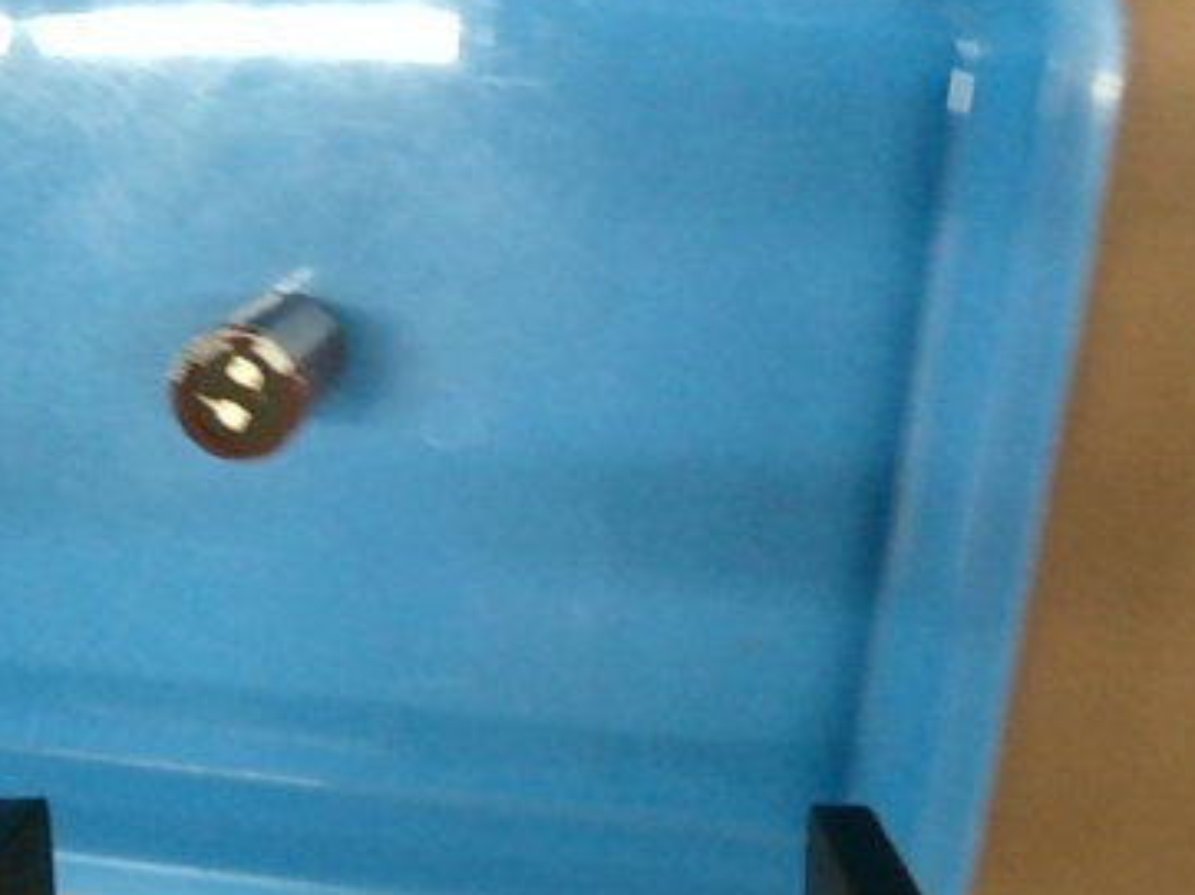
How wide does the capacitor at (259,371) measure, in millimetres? 29 mm
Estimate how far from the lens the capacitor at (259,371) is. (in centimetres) 27.0 cm
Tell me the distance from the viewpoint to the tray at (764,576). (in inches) 12.9 in
